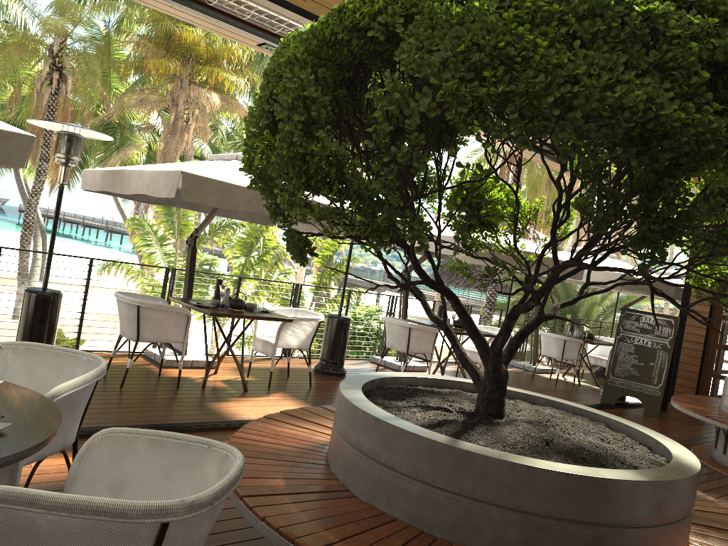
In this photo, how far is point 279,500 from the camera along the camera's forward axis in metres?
2.32

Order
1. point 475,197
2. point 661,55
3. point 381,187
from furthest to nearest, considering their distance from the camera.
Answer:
point 475,197, point 381,187, point 661,55

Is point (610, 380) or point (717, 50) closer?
point (717, 50)

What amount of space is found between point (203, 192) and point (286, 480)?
2804 millimetres

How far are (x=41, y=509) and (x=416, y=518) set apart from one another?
4.22ft

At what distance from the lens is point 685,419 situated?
875 cm

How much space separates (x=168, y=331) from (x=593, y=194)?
470 centimetres

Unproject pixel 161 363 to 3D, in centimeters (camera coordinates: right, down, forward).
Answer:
(-196, 99, 610)

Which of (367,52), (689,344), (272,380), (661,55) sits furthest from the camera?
(689,344)

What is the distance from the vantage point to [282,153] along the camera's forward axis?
2058 mm

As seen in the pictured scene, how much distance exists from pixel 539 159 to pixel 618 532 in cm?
589

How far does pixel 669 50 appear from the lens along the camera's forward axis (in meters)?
1.60

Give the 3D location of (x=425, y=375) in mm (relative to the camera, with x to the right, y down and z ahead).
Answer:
(357, 662, 3659)

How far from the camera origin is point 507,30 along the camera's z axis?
1.71m

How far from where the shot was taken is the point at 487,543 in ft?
7.18

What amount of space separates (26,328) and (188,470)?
4.01 metres

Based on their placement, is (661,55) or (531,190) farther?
(531,190)

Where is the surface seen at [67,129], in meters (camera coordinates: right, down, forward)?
(-2.61, -1.16, 5.55)

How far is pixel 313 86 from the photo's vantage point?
200 cm

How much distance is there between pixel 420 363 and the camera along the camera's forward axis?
9.16 metres

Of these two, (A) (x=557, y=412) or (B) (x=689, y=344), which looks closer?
(A) (x=557, y=412)

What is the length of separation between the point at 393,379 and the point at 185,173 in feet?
7.60

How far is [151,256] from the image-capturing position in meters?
13.0
